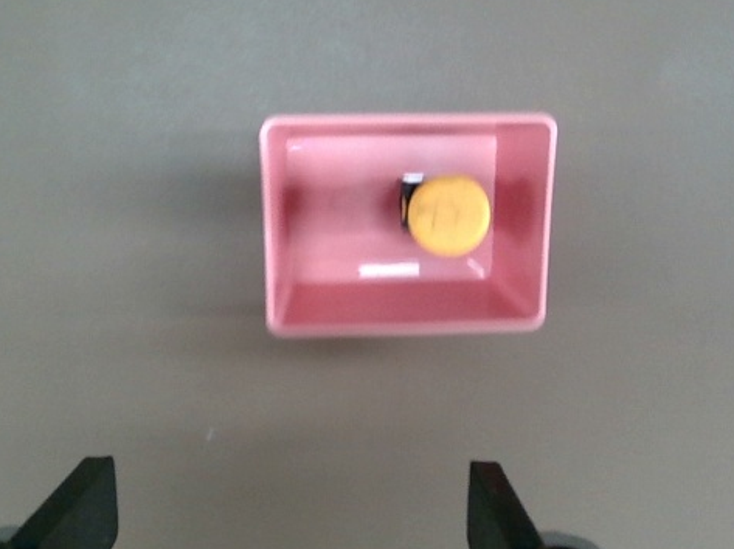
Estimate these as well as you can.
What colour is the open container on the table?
Pink
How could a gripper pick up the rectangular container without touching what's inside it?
Pinch one of its side walls at the rim.
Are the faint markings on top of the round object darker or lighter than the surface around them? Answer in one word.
Darker
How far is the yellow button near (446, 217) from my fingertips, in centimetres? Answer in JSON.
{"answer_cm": 16.1}
